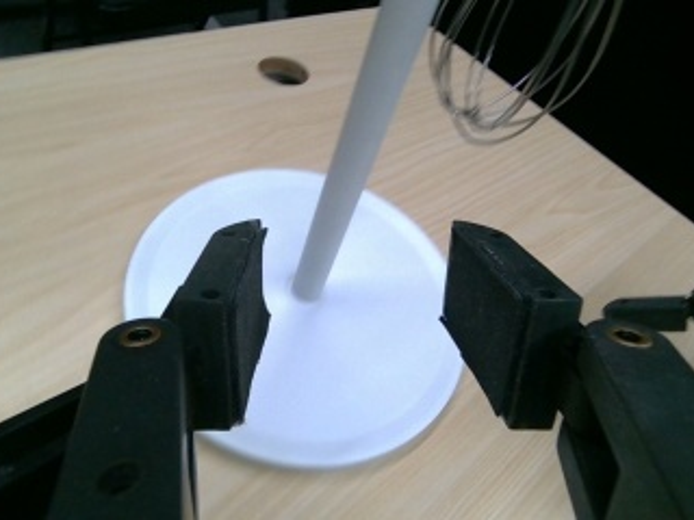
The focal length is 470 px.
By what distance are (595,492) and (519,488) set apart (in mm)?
220

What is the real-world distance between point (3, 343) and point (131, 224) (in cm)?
10.0

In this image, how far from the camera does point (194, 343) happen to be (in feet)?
0.257

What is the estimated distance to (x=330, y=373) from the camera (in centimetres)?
26.0

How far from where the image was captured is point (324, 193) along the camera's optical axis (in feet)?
0.748

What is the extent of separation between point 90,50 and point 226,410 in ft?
1.397

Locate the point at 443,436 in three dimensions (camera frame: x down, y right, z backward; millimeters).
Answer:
(99, 54, -266)

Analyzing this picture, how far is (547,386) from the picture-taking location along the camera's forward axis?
8.4 centimetres

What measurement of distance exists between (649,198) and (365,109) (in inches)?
16.22

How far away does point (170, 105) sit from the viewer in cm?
37.8

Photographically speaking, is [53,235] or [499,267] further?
[53,235]

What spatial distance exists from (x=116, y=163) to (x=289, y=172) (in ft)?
0.402

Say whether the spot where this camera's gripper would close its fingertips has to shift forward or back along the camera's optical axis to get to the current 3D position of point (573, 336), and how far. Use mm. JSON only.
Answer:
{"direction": "back", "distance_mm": 34}

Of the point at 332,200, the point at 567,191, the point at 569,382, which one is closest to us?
the point at 569,382

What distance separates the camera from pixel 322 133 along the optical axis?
1.334ft

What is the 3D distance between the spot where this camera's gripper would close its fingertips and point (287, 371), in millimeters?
154

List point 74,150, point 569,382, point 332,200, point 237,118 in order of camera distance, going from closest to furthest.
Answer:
point 569,382 → point 332,200 → point 74,150 → point 237,118

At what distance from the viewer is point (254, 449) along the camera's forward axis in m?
0.223

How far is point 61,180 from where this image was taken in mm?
303

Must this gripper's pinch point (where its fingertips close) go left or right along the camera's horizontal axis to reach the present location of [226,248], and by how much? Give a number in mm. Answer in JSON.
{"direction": "left", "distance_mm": 29}

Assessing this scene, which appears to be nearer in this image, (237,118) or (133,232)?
(133,232)

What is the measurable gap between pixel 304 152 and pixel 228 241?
29.7 cm

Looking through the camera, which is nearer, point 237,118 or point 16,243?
point 16,243

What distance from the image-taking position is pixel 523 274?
8.7 centimetres

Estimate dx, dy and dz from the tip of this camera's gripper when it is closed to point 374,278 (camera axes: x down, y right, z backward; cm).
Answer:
(0.4, 1.3, -19.5)

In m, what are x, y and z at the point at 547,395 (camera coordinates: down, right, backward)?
(0.024, 0.035, -0.085)

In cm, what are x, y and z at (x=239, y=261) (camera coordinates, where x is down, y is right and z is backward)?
(0.0, -2.1, -9.1)
